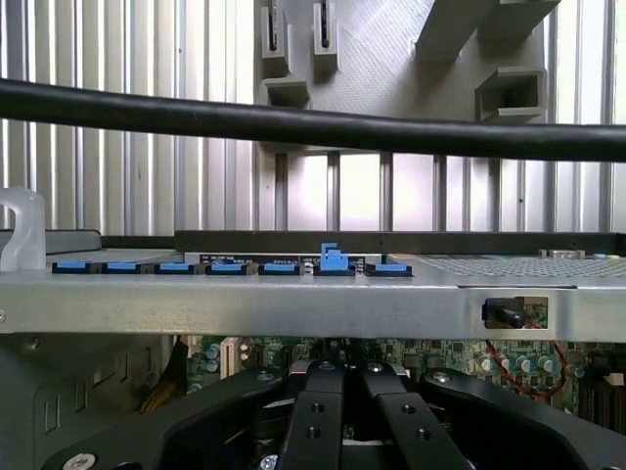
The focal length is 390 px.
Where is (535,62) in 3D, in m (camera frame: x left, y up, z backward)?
(-0.161, 0.128, -0.274)

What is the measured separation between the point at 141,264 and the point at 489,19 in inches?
10.30

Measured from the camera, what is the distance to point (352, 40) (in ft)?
0.914

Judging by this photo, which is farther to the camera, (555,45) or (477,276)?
(555,45)

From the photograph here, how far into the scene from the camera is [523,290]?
11.7 cm

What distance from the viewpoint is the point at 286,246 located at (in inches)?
10.86

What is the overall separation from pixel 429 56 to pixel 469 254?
143 mm

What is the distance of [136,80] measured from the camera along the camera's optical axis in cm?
29.0

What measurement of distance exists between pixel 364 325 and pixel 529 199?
0.740 ft

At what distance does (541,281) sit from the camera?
128 millimetres

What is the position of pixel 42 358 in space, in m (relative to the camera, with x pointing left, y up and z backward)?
(0.107, -0.048, -0.152)

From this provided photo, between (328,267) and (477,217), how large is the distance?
18.3 cm

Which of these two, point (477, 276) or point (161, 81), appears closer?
point (477, 276)

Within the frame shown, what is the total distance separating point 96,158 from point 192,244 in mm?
105

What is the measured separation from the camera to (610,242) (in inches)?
10.23

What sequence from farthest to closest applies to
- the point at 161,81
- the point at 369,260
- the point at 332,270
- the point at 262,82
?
the point at 161,81
the point at 369,260
the point at 262,82
the point at 332,270

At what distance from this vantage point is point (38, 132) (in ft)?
0.978

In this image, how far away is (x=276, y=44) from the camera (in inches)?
10.22

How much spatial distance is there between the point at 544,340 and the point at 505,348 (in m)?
0.165

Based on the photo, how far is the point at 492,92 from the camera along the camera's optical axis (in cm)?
26.4

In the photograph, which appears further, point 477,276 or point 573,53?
point 573,53

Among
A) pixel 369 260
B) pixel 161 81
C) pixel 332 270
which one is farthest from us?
pixel 161 81

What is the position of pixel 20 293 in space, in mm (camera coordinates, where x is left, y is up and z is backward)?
(95, -17, -124)
